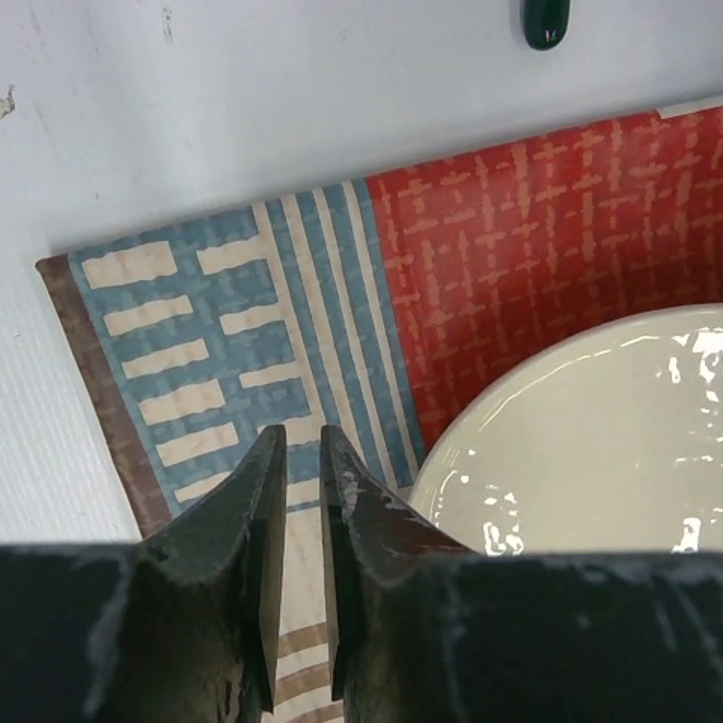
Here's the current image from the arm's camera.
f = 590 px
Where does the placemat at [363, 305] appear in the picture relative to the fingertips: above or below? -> Above
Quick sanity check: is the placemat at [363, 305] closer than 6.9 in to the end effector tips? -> Yes
